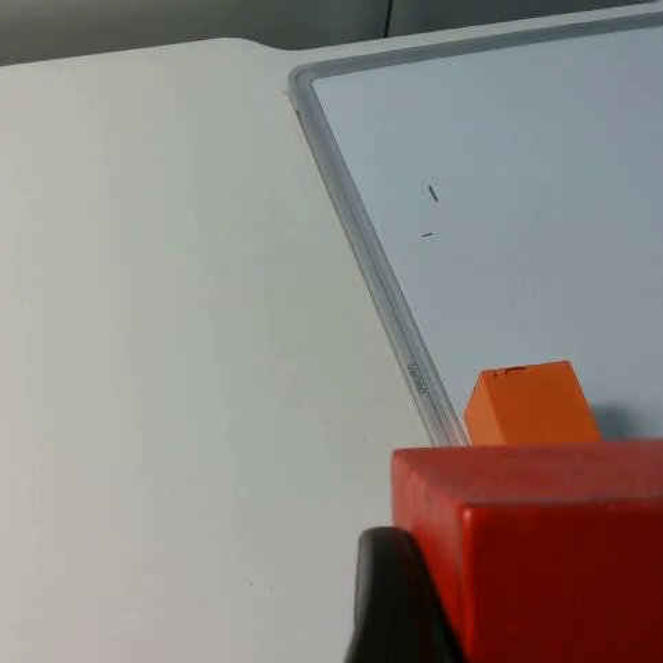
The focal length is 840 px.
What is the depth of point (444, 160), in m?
0.60
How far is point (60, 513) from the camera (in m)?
0.45
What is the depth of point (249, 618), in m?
0.42
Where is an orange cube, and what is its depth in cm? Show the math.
Location: (531, 404)
Edge pixels: (466, 408), (587, 400)
Size in pixels = √((587 − 466)² + (408 − 400)²) = 121 px
Physical size ≈ 6.5 cm
Depth = focal length × physical size / size in pixels = 840 × 6.5 / 121 = 45.1 cm
